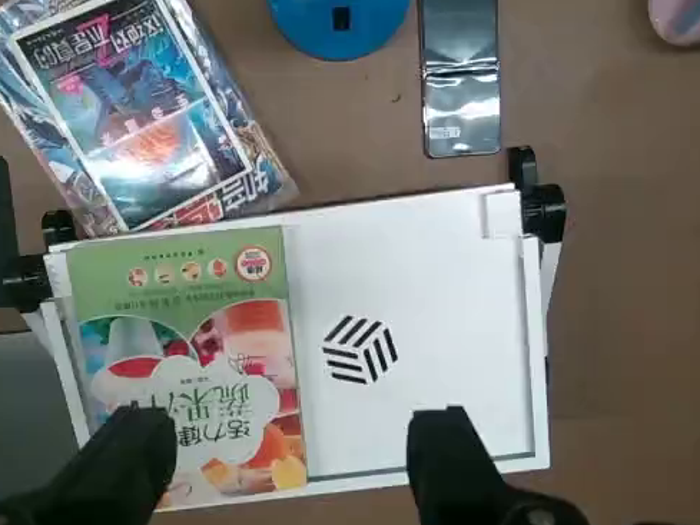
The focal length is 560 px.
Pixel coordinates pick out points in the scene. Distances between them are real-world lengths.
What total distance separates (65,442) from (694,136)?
29.66 inches

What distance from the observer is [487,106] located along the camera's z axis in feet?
1.794

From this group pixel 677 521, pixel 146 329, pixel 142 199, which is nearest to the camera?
pixel 146 329

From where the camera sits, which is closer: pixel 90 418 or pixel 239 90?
pixel 90 418

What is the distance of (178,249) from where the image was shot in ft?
1.462

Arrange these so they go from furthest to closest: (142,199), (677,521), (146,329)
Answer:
(677,521) > (142,199) > (146,329)

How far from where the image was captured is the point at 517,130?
559 millimetres

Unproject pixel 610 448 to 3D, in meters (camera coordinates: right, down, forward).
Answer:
(0.297, 0.212, 0.647)

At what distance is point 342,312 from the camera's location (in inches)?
18.87

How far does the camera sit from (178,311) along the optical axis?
18.09 inches

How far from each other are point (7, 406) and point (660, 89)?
2.533 ft

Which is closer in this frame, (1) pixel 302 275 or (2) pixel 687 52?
(1) pixel 302 275

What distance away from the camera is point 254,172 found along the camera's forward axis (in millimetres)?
554

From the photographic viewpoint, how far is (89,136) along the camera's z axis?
1.669 ft

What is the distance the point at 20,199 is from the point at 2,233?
4.4 cm

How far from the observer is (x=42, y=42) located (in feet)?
1.585

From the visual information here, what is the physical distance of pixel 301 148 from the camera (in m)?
0.558

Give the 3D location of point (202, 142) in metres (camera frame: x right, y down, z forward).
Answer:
(-0.146, -0.119, 0.539)

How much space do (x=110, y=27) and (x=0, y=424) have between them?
454mm

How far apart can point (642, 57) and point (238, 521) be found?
2.197ft

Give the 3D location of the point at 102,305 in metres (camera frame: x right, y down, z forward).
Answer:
(-0.207, 0.036, 0.454)

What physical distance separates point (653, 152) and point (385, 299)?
1.066 ft
